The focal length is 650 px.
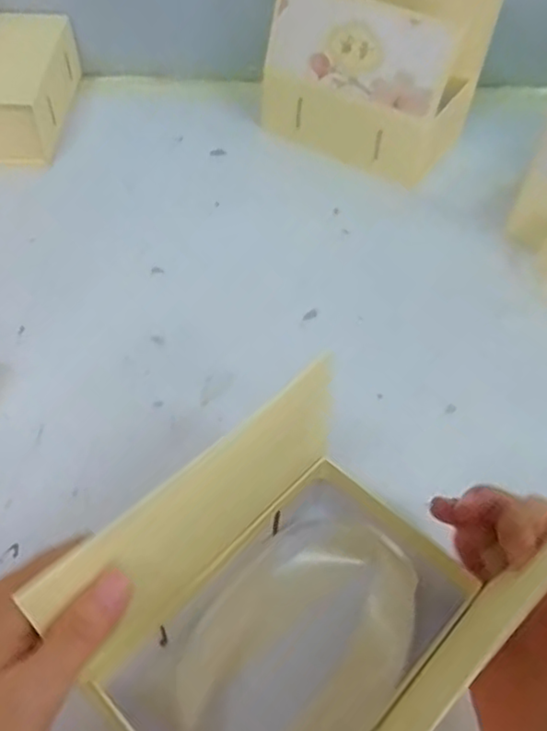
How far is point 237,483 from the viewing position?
0.287m

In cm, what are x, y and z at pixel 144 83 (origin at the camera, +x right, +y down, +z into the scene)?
(-13.2, -28.8, 66.2)

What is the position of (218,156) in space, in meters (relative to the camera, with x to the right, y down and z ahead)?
(-0.051, -0.192, 0.600)

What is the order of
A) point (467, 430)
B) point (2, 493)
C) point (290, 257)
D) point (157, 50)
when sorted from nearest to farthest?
point (2, 493), point (467, 430), point (290, 257), point (157, 50)

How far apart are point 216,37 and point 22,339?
399mm

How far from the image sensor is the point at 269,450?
0.962ft

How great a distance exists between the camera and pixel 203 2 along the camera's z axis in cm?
65.4

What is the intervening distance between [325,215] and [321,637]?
0.348 meters

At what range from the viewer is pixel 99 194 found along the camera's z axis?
0.552m

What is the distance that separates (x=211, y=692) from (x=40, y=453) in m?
0.175

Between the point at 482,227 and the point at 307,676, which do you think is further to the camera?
the point at 482,227

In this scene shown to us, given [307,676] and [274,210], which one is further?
[274,210]

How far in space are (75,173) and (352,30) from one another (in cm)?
25.9

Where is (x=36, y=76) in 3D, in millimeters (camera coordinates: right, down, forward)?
(-207, -252, 560)

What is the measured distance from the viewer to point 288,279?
507 millimetres

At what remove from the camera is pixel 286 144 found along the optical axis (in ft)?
2.013

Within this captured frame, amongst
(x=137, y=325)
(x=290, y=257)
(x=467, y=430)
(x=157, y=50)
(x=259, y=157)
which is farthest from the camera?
(x=157, y=50)

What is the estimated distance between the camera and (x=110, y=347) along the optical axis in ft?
1.480

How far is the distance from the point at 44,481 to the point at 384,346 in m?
0.245

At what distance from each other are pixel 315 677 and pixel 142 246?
1.121 feet

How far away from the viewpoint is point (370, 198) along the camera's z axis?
1.861 ft

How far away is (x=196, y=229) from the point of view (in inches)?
21.26

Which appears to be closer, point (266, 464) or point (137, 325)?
point (266, 464)
